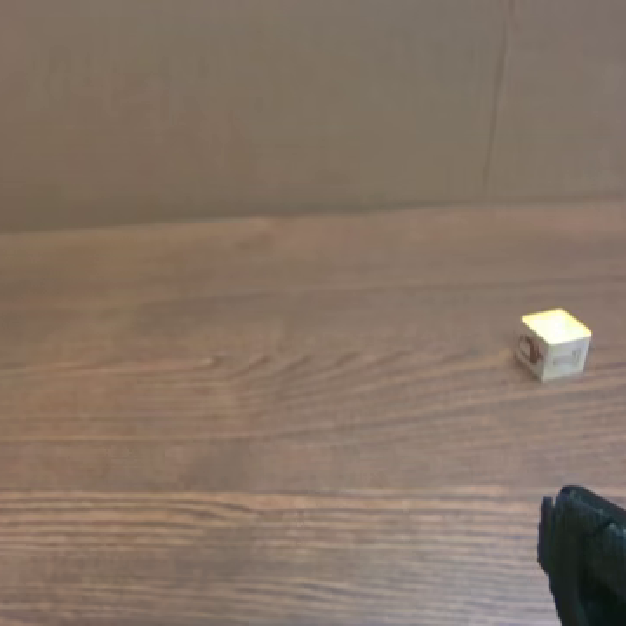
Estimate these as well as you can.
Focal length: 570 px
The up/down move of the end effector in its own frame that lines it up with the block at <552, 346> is 9.5 centimetres down.
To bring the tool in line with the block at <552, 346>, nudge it right.
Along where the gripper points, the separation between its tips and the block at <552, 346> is 22.6 centimetres.
